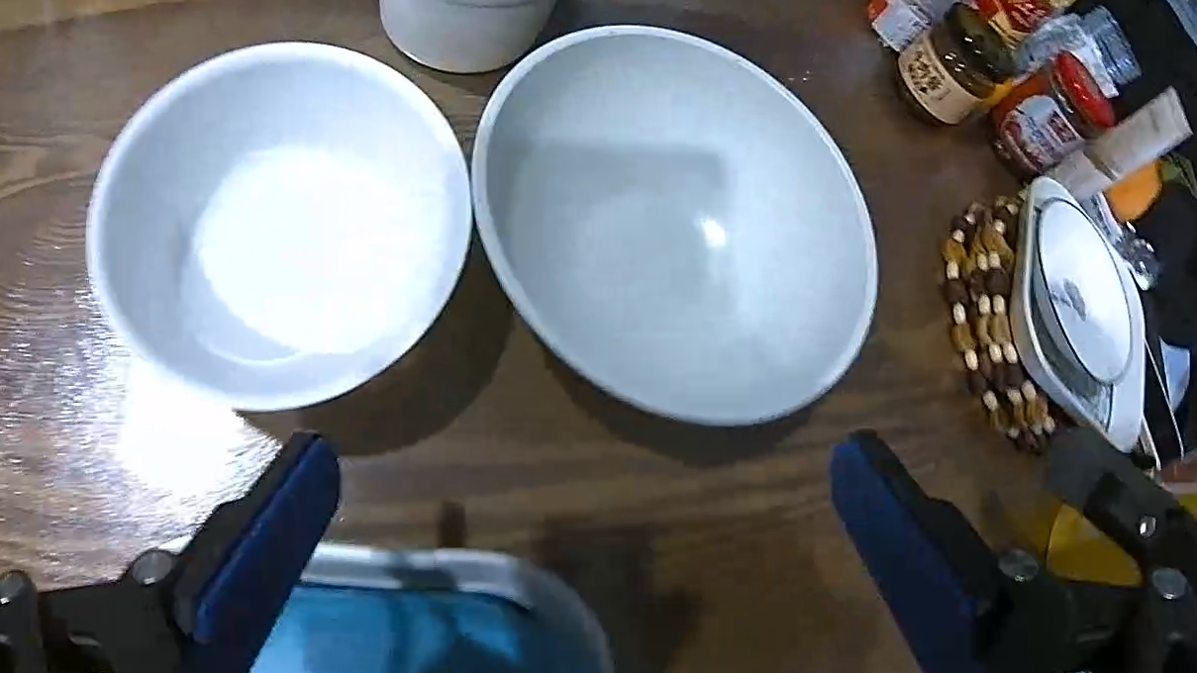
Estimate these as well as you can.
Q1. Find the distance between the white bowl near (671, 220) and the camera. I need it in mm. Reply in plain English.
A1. Depth: 243 mm.

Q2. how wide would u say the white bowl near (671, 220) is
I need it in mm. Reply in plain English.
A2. Close to 140 mm.

